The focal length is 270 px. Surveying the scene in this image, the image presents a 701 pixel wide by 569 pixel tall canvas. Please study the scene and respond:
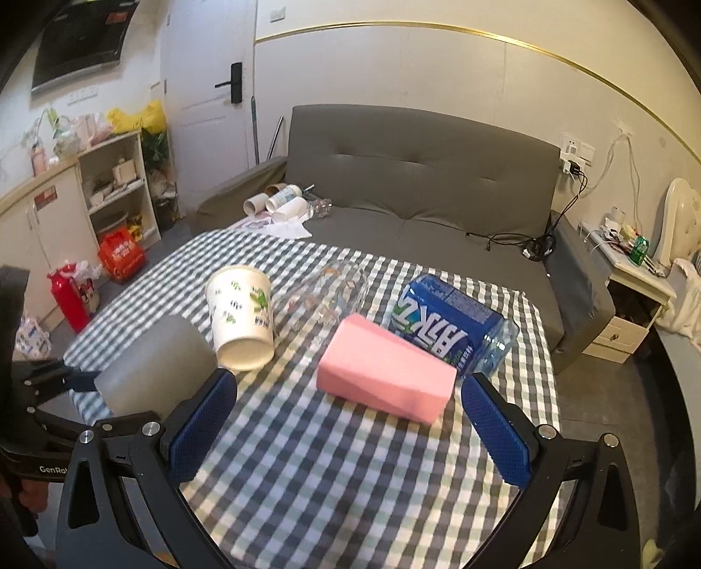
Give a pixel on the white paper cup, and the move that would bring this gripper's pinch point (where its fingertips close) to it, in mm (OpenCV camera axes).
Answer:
(241,319), offset (-93, -15, 85)

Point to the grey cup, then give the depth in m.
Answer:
(158,367), 0.157 m

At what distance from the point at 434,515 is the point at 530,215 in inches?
42.45

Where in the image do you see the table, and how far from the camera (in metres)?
(329,472), 0.168 metres

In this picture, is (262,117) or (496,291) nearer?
(496,291)

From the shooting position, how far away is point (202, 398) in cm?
7.8

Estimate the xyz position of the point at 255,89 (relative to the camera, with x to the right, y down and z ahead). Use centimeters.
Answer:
(-50.1, -108.6, 106.1)

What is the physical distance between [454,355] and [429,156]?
0.949 m

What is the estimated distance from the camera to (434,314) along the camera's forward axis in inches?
8.81

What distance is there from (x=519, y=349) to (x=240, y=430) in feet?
0.986

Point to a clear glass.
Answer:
(329, 293)

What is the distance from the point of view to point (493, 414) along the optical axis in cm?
7.5

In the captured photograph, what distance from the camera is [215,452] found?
6.64 inches

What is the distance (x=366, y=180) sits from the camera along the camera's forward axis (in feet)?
3.429

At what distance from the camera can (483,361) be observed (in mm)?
197

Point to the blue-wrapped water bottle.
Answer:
(451, 324)

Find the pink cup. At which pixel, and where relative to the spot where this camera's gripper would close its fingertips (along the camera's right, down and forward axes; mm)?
[386, 372], offset (24, 19, 55)

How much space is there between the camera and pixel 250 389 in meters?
0.221

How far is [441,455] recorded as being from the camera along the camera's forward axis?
179 millimetres

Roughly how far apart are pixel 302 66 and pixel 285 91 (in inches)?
6.43

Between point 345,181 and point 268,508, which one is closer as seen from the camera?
point 268,508

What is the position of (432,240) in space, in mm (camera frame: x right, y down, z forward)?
(285, -185, 900)

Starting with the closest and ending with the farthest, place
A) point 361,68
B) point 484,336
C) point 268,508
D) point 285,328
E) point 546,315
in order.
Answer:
point 268,508, point 484,336, point 285,328, point 546,315, point 361,68
